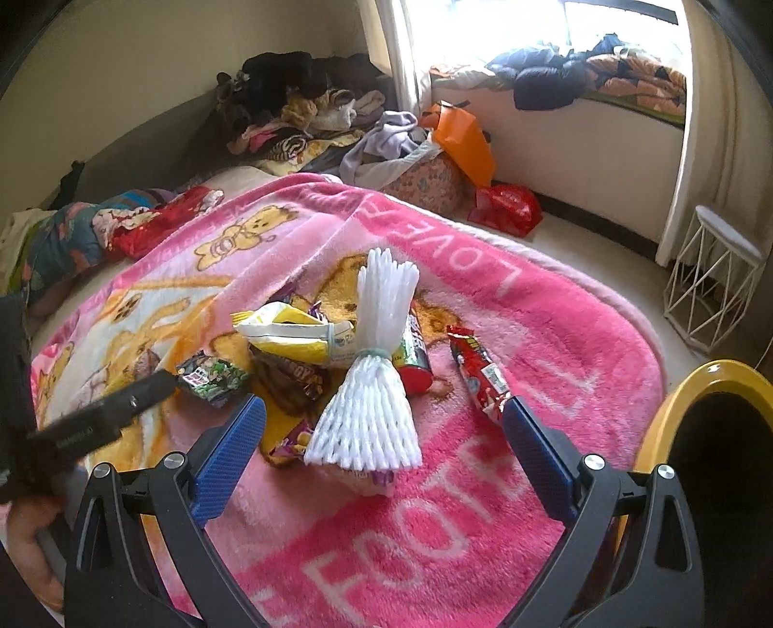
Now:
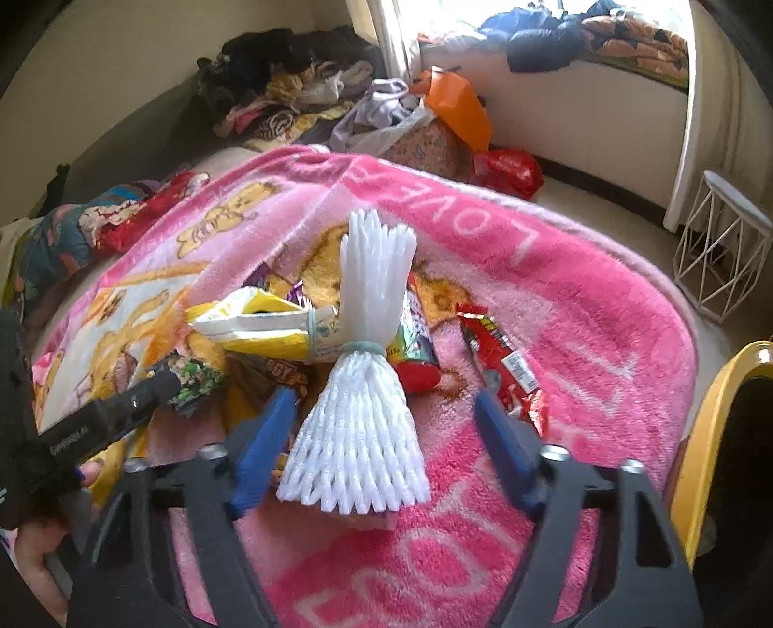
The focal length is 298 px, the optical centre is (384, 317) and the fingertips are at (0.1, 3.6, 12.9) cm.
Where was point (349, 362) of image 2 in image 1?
[364, 362]
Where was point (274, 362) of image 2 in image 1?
[296, 365]
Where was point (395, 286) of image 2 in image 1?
[401, 309]
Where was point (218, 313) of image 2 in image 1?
[255, 320]
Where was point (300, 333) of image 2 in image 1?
[321, 341]
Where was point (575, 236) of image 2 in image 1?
[554, 272]
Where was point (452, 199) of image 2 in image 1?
[451, 238]
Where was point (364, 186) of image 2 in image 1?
[375, 221]
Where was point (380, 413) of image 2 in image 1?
[386, 399]
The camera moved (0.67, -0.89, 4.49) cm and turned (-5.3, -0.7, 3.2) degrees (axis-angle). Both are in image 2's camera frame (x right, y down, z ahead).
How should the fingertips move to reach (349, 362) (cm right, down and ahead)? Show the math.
Same point in image 1: (364, 362)
Lens distortion: small
Without the rotation = (364, 362) rotated by (5.3, 0.7, -3.2) degrees = (370, 335)
Disparity in y = 335 - 362 = -27 px
Pixels from centre = 335 - 317 = 18 px
Depth = (focal length * move down - pixels from centre * move ahead) / disparity = (298 * (-0.89) - 18 * 4.49) / (-27) = (-265.22 - 80.82) / (-27) = -346.04 / (-27) = 12.8 cm
Right of the camera = (x - centre x) * depth / focal length = (349 - 384) * 12.8 / 298 = -1.5 cm
Down from the camera = (y - centre y) * depth / focal length = (362 - 317) * 12.8 / 298 = 1.9 cm
Offset = (right, down, depth) - fingertips = (-1.5, 1.9, 12.8) - (0.1, 3.6, 12.9) = (-1.6, -1.7, -0.1) cm
Between the fingers? maybe
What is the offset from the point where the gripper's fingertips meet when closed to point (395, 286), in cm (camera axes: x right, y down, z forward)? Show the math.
Same point in image 1: (401, 309)
Lens distortion: small
Without the rotation = (401, 309) rotated by (5.3, 0.7, -3.2) degrees = (404, 280)
Disparity in x = 404 - 395 = 9 px, too small to triangulate
Depth ≈ 14.2 cm
Right of the camera = (x - centre x) * depth / focal length = (395 - 384) * 14.2 / 298 = 0.5 cm
Down from the camera = (y - centre y) * depth / focal length = (286 - 317) * 14.2 / 298 = -1.5 cm
Offset = (right, down, depth) - fingertips = (0.5, -1.5, 14.2) - (0.1, 3.6, 12.9) = (0.4, -5.1, 1.3) cm
Between the fingers? no
